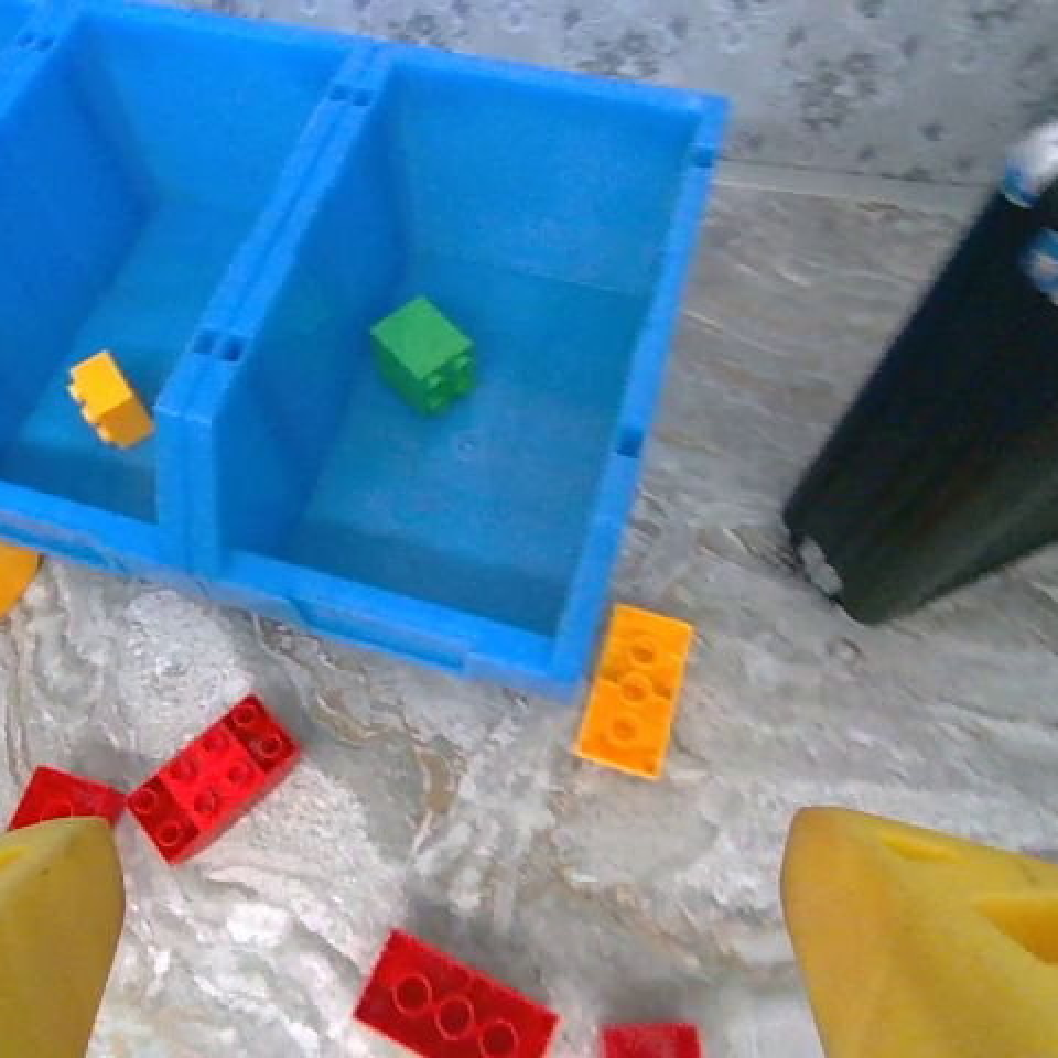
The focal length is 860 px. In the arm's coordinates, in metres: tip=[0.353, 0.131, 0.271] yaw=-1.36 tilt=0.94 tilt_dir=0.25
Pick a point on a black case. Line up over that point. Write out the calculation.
Black case: pixel (970, 419)
Going straight down, the gripper lands at: (488, 952)
Error right in the picture ≈ 0.140 m
Error up in the picture ≈ 0.125 m
Picture right, in the arm's axes = (cos(yaw), sin(yaw)) = (cos(-1.36), sin(-1.36)) = (0.209, -0.978)
Picture up, in the arm's axes = (-sin(yaw), cos(yaw)) = (0.978, 0.209)
Move = error right × picture right + error up × picture up = 0.140 × (0.209, -0.978) + 0.125 × (0.978, 0.209) = (0.152, -0.111) m
New position = tip + move = (0.353, 0.131) + (0.152, -0.111) = (0.505, 0.020) m
Distance to move = √(0.152² + (-0.111)²) = 0.188 m
Already lined up (within 0.02 m)? 0.188 ≥ 0.02, so no
